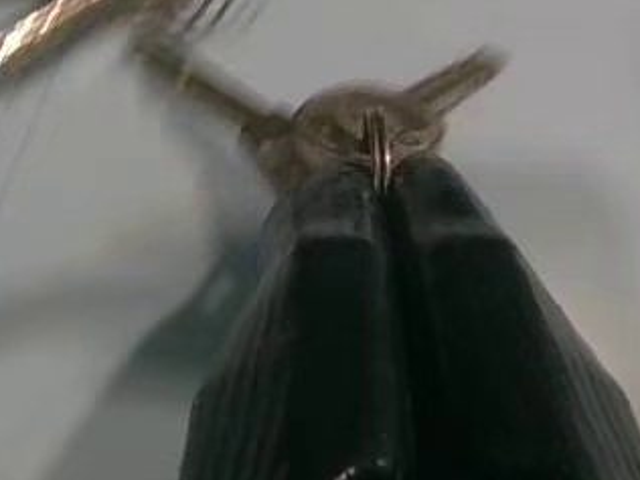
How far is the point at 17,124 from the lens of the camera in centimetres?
11.6

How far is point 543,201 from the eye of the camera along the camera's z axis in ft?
0.42

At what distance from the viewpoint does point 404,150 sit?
11.7cm

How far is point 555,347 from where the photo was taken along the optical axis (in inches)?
2.67

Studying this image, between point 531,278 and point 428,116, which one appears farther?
point 428,116

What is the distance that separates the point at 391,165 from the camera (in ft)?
0.37

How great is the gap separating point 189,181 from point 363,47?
4.0 centimetres

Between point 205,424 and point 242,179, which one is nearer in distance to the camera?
point 205,424

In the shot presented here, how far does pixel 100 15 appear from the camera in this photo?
128 millimetres

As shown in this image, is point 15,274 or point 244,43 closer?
point 15,274

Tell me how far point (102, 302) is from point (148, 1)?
0.05m

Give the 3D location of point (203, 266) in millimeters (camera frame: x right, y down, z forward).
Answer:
(-16, 3, 113)

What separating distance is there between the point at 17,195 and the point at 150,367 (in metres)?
0.03

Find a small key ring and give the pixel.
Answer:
[381,161]

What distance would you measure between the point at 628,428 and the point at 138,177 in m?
0.07

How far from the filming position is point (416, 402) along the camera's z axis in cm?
6.8

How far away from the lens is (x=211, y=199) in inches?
4.64

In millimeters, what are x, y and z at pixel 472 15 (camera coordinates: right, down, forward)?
(28, -42, 149)
